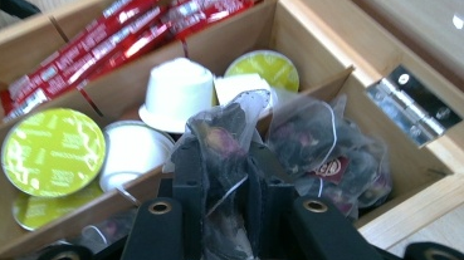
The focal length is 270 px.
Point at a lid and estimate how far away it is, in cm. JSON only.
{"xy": [53, 145], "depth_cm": 15.1}
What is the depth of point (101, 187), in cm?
16.2
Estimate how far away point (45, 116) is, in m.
0.157
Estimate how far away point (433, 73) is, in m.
0.129
